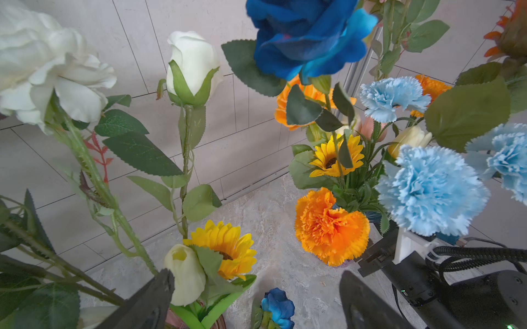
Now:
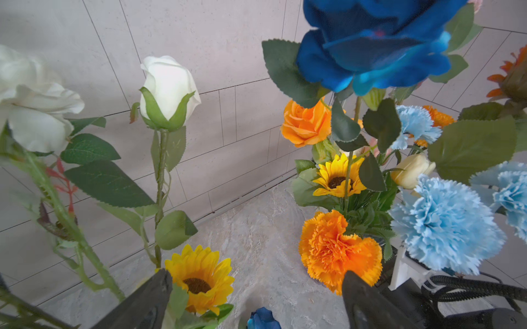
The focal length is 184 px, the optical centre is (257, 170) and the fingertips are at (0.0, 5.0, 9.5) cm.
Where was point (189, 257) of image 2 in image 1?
[212, 231]
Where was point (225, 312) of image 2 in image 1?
[249, 281]
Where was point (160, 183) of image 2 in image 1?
[186, 158]
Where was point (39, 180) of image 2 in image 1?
[79, 150]
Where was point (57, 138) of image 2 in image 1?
[95, 109]
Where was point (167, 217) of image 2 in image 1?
[193, 191]
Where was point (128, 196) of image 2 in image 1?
[161, 165]
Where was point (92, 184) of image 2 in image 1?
[129, 153]
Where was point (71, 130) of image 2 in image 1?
[105, 103]
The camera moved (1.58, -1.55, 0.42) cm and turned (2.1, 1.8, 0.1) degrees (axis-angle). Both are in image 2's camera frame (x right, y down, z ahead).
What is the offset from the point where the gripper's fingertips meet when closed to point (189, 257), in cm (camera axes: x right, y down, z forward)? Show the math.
In image 1: (212, 231)
Lens distortion: small, but non-square pixels can throw off triangulation
Depth by eye ~ 18.9 cm
Right of the camera ~ -6.9 cm
Down from the camera ~ 8.3 cm
From the fingertips = (right, down, depth) - fingertips = (-6.9, 8.3, 18.9) - (0.0, 5.0, 9.5) = (-6.9, 3.3, 9.4) cm
Between the fingers? no
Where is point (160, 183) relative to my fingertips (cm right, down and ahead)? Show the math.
In image 1: (186, 158)
Lens distortion: small
With the camera's turn undone = (186, 158) rotated by (-2.1, -1.8, -0.1) degrees = (179, 165)
Parallax in x = 179 - 160 = 19 px
Pixels from centre = 179 - 257 = -78 px
Depth = (focal length * move right - pixels from centre * move ahead) / parallax = (184 * 1.58 - (-78) * 0.42) / 19 = (290.72 - (-32.76)) / 19 = 323.48 / 19 = 17.0 cm
Right of the camera ~ -8.8 cm
Down from the camera ~ 1.1 cm
From the fingertips = (right, down, depth) - fingertips = (-8.8, 1.1, 17.0) - (0.0, 5.0, 9.5) = (-8.8, -3.9, 7.5) cm
Between the fingers? no
